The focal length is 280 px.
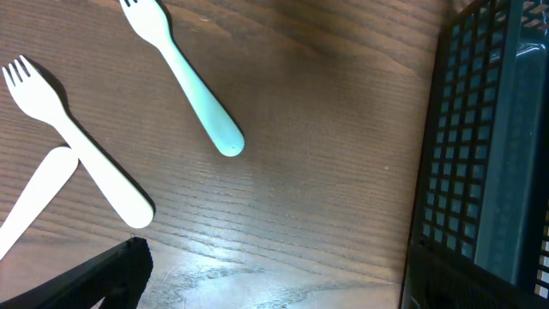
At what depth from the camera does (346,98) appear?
23.6 cm

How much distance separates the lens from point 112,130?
218 mm

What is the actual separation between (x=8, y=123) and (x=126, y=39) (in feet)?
0.360

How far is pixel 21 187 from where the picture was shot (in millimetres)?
212

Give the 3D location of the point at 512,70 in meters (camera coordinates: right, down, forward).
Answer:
(0.141, -0.050, 0.165)

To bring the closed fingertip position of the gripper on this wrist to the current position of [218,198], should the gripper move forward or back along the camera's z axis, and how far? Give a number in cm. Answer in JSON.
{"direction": "forward", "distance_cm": 13.1}

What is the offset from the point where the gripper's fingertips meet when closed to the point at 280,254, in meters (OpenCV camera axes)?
(0.004, 0.049, 0.136)

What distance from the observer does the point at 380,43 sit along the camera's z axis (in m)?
0.238

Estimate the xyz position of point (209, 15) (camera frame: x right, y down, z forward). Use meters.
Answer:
(-0.054, -0.114, 0.225)

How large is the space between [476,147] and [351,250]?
0.404 feet

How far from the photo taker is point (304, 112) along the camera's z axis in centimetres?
23.3

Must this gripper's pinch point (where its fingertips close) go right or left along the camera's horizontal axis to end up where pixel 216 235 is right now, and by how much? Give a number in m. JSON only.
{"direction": "left", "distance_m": 0.048}

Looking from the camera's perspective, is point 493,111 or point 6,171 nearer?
point 493,111

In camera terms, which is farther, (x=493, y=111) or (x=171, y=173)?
(x=171, y=173)

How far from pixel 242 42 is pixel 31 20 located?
0.162 m

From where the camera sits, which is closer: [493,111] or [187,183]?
[493,111]

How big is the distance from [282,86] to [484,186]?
0.510 feet

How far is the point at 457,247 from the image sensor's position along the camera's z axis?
17.8cm

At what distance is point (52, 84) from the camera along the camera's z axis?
0.702ft

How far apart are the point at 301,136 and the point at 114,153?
150mm

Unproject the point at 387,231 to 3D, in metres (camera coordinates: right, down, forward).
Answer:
(0.095, 0.066, 0.240)

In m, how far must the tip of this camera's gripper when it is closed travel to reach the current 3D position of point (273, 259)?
0.146

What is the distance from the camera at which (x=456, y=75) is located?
20.9 centimetres

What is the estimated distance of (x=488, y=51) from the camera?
18.0 centimetres

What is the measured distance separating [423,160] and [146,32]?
9.79 inches
